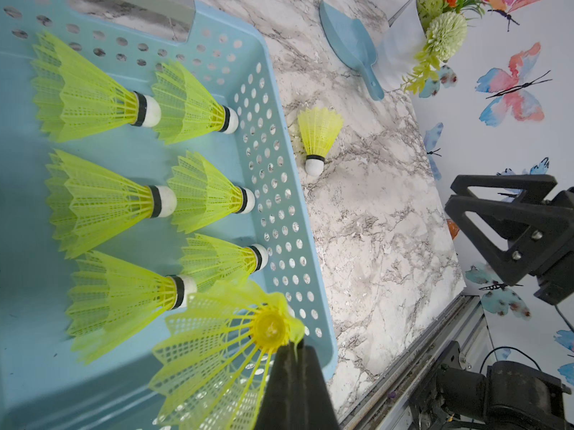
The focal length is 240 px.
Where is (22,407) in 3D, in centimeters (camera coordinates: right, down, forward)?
(-16.3, 11.1, 14.9)

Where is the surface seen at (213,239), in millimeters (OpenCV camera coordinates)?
(-65, 21, 215)

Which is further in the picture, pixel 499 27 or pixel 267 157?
pixel 499 27

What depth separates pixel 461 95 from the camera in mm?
590

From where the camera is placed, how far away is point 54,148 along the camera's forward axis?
7.30 inches

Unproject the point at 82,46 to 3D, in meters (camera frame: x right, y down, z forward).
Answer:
(-0.159, -0.123, 0.193)

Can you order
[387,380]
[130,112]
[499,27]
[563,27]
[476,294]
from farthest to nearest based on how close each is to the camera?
[476,294]
[499,27]
[563,27]
[387,380]
[130,112]

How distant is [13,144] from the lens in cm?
17.3

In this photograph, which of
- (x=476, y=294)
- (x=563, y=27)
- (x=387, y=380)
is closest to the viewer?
(x=387, y=380)

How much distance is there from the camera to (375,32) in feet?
1.927

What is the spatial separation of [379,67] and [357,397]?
55.4 centimetres

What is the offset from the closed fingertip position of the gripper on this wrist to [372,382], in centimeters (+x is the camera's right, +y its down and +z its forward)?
(11.9, 16.9, 24.0)

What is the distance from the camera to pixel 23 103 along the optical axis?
18.1 cm

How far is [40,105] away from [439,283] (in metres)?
0.645

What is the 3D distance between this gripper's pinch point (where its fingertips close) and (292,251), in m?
0.130

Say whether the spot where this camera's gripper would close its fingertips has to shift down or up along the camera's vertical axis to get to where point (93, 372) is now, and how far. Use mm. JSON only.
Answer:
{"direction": "down", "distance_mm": 53}

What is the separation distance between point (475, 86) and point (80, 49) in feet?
2.398

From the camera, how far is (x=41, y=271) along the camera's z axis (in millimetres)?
167

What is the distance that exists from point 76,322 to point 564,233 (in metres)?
0.336

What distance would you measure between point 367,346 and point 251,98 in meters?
0.340

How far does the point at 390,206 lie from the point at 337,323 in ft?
0.801

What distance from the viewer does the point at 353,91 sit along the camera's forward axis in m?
0.471

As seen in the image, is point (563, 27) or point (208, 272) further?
point (563, 27)

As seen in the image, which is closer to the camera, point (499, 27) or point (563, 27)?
point (563, 27)

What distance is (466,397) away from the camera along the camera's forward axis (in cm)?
34.8

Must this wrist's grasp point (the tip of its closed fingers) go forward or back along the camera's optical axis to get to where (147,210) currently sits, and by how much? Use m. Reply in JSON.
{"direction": "forward", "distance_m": 0.096}

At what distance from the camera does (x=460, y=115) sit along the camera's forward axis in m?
0.596
